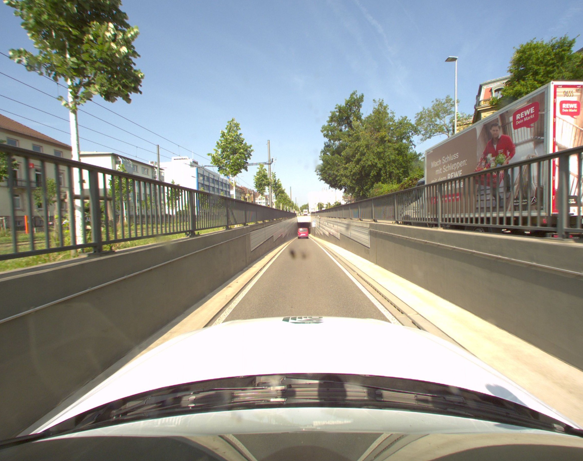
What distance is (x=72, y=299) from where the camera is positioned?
236cm

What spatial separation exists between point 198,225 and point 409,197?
5497mm

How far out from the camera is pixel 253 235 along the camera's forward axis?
427 inches

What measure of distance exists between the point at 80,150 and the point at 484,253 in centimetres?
664

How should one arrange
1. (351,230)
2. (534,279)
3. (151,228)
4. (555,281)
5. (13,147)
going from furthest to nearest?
(351,230) > (151,228) > (534,279) > (555,281) > (13,147)

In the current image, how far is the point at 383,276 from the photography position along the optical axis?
7093 mm

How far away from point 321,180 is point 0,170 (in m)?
51.6

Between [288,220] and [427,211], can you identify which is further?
[288,220]

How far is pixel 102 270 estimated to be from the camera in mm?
2701

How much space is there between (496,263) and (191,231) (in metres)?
5.41

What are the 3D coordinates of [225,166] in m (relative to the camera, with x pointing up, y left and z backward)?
(3.51, 3.68, -13.78)

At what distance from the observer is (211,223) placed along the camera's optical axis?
6.55 metres

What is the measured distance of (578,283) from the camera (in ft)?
7.78

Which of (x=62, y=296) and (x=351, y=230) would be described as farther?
(x=351, y=230)

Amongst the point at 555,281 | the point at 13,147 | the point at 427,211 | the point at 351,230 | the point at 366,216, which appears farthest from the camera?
the point at 351,230

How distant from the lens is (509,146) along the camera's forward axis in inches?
186

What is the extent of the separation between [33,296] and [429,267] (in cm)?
596

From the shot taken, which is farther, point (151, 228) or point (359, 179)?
point (359, 179)

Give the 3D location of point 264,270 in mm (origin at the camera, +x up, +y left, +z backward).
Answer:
(-1366, 928, -8751)

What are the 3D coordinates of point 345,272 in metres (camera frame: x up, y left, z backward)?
(-1.36, -1.82, -8.20)

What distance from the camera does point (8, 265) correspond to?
3.88 m

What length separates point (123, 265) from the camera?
300 cm

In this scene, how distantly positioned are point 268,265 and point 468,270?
7.08 metres
